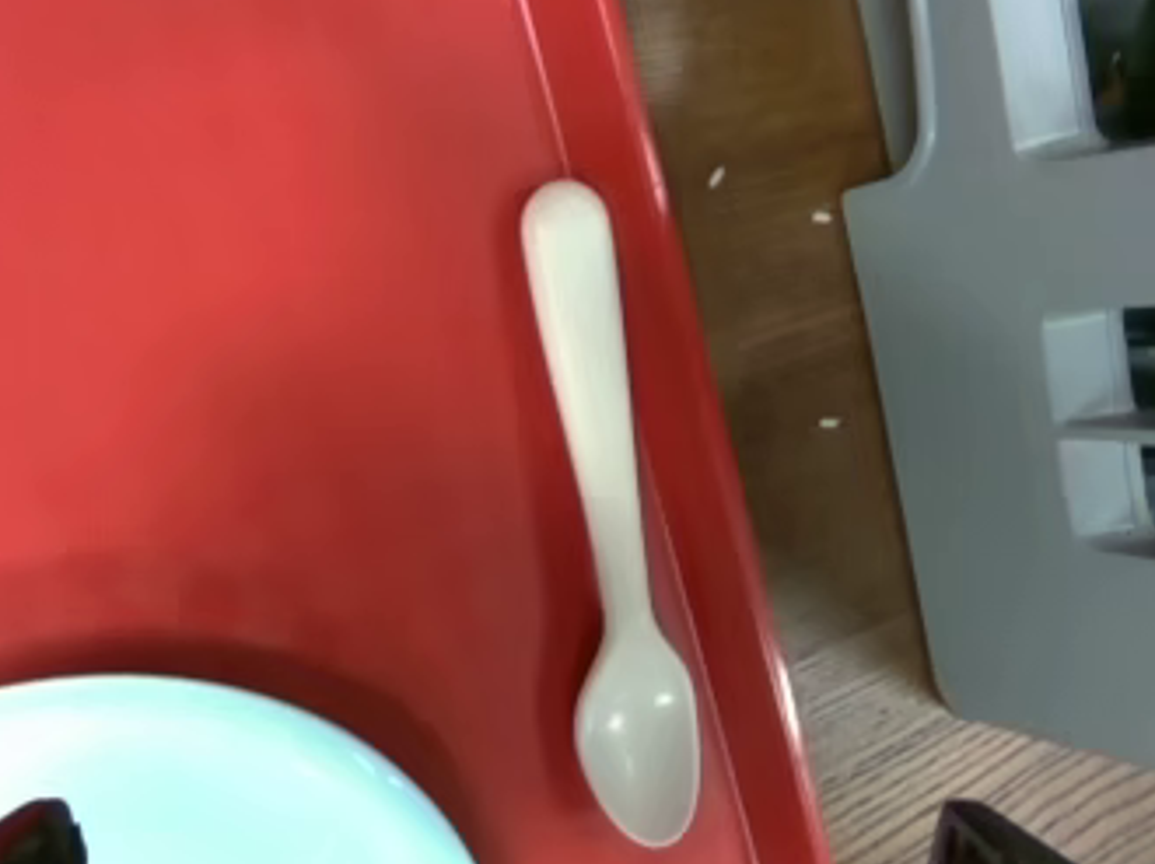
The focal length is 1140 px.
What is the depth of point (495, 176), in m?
0.25
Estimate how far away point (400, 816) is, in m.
0.23
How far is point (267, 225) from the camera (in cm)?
23.0
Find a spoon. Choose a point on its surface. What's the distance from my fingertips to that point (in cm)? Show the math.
Where the fingertips would meet: at (504, 859), depth ≈ 9.5 cm
Spoon: at (635, 701), depth ≈ 27.3 cm
Forward = object depth - fingertip depth = 27.3 - 9.5 = 17.8 cm
Right of the fingertips ≈ 3.0 cm
Down from the fingertips ≈ 2.5 cm
Distance = √(forward² + right² + down²) = √(17.8² + 3.0² + 2.5²) = 18.2 cm
